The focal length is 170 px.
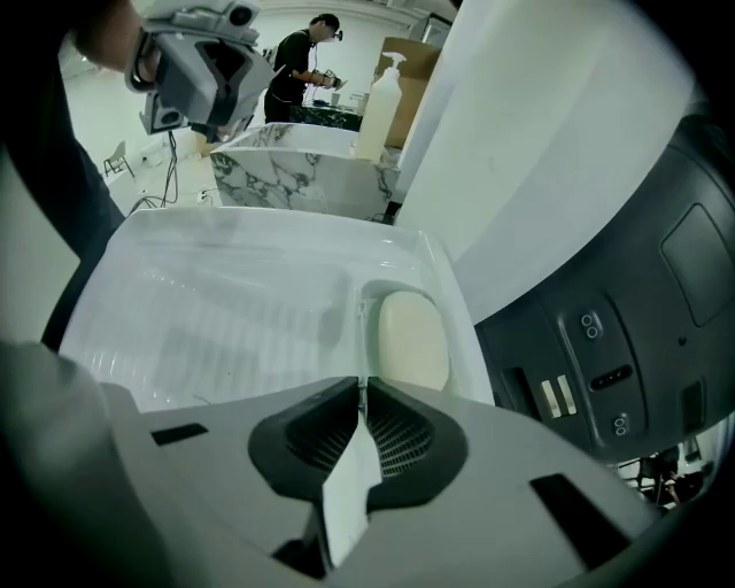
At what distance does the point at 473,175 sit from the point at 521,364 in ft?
1.40

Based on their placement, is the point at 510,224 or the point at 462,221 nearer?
the point at 510,224

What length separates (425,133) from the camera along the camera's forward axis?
0.69 meters

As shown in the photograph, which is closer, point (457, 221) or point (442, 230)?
point (457, 221)

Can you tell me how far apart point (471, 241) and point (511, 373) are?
0.40 m

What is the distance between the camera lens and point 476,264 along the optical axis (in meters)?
0.20

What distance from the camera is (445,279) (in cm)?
18.4

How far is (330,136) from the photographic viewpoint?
561 millimetres

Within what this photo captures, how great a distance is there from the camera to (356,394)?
0.330ft

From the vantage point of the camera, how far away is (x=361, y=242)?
0.661 ft

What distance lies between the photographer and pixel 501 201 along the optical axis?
0.13m

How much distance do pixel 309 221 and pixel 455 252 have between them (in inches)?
6.97

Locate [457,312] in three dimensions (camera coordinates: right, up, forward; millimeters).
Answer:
(91, -22, 165)

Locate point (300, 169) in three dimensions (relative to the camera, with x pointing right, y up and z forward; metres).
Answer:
(-0.153, 0.277, 0.331)

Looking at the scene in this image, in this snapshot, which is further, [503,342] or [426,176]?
[503,342]

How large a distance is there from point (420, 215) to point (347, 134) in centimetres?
61.3

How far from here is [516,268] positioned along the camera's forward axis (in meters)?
0.22
